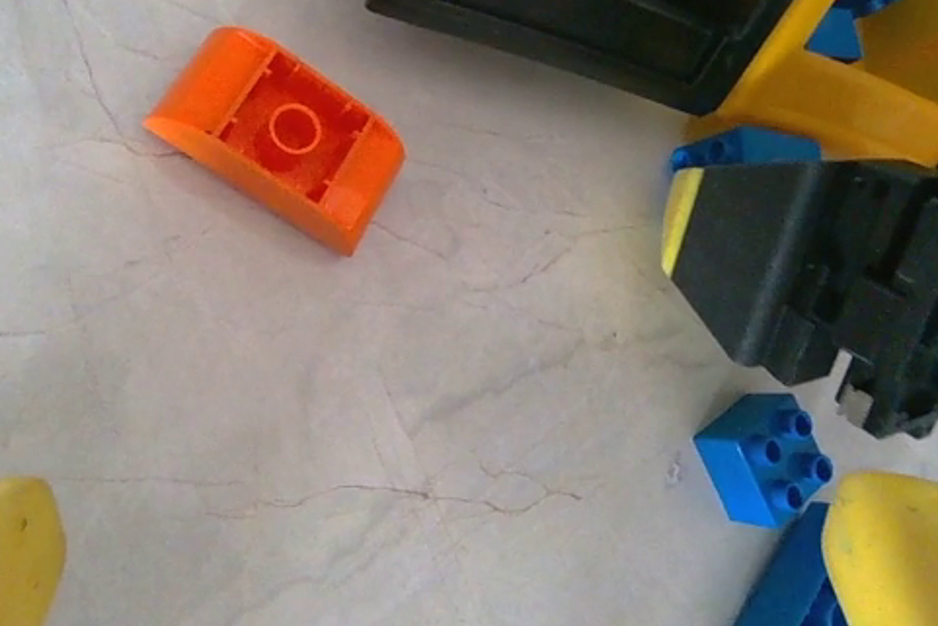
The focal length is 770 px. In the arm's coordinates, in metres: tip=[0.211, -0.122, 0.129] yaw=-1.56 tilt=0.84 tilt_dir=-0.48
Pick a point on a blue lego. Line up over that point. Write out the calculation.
Blue lego: at (765, 463)
Going straight down, the gripper lands at: (229, 474)
Gap right in the picture: about 0.158 m
Gap up in the picture: about -0.001 m
Picture right, in the arm's axes = (cos(yaw), sin(yaw)) = (cos(-1.56), sin(-1.56)) = (0.011, -1.000)
Picture up, in the arm's axes = (-sin(yaw), cos(yaw)) = (1.000, 0.011)
Move = gap right * picture right + gap up * picture up = 0.158 * (0.011, -1.000) + (-0.001) * (1.000, 0.011) = (0.001, -0.158) m
Target = tip + move = (0.211, -0.122) + (0.001, -0.158) = (0.212, -0.280) m
Distance to move = sqrt(0.001^2 + (-0.158)^2) = 0.158 m
Lined up already (within 0.02 m)? 0.158 >= 0.02, so no
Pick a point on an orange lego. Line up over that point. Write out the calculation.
Orange lego: at (248, 112)
Going straight down, the gripper lands at: (229, 474)
Gap right in the picture: about -0.004 m
Gap up in the picture: about 0.088 m
Picture right, in the arm's axes = (cos(yaw), sin(yaw)) = (cos(-1.56), sin(-1.56)) = (0.011, -1.000)
Picture up, in the arm's axes = (-sin(yaw), cos(yaw)) = (1.000, 0.011)
Move = gap right * picture right + gap up * picture up = -0.004 * (0.011, -1.000) + 0.088 * (1.000, 0.011) = (0.088, 0.005) m
Target = tip + move = (0.211, -0.122) + (0.088, 0.005) = (0.299, -0.117) m
Distance to move = sqrt(0.088^2 + 0.005^2) = 0.088 m
Lined up already (within 0.02 m)? 0.088 >= 0.02, so no
